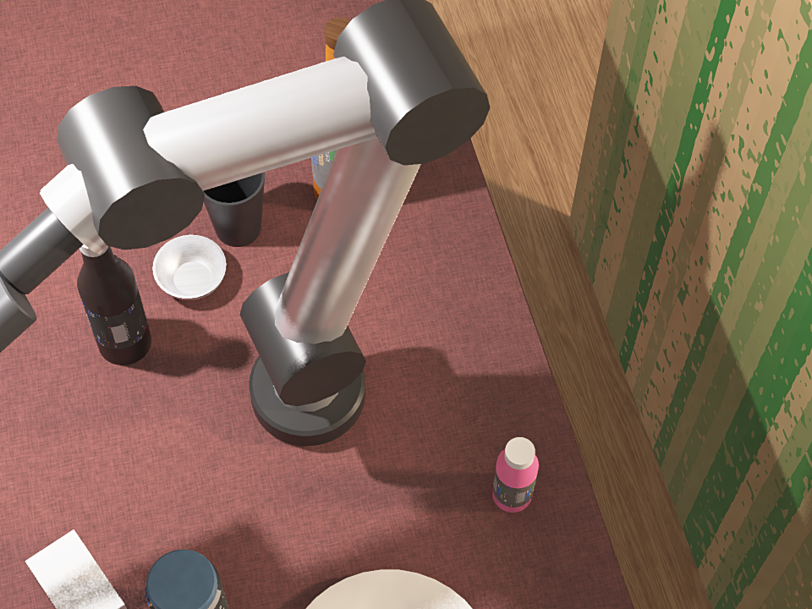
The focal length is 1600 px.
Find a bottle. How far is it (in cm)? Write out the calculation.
Pixel: (515, 475)
Edges: (495, 470), (535, 478)
Apparent size = √((535 - 495)² + (478 - 470)²) = 41 px
Physical size ≈ 4.1 cm
Distance = focal length · physical size / apparent size = 1600 · 4.1 / 41 = 160.0 cm
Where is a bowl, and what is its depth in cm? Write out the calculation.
Pixel: (189, 267)
Edges: (153, 267), (225, 267)
Apparent size = 225 - 153 = 72 px
Physical size ≈ 8.1 cm
Distance = focal length · physical size / apparent size = 1600 · 8.1 / 72 = 180.0 cm
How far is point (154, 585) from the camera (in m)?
1.525
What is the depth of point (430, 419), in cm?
174.9
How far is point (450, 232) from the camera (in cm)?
186.3
